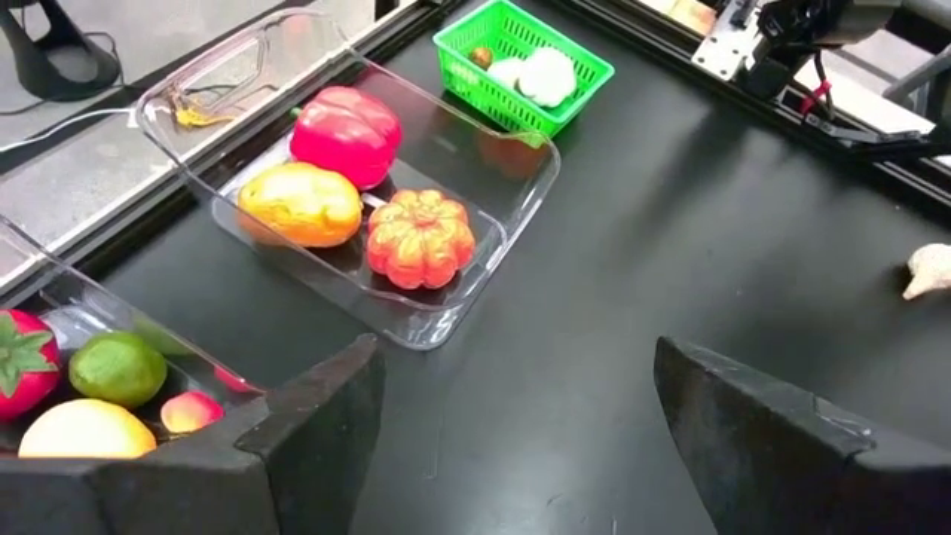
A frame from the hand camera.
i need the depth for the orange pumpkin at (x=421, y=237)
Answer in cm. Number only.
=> 34.8
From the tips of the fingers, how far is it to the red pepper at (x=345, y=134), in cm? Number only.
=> 31.2
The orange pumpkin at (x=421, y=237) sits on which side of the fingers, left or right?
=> left
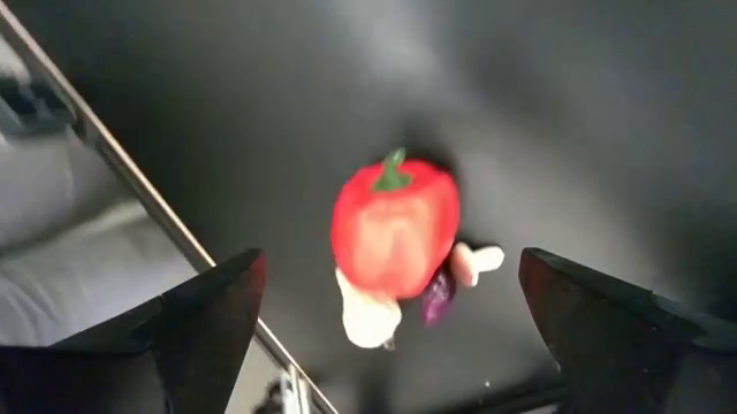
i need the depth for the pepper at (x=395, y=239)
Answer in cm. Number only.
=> 20.7
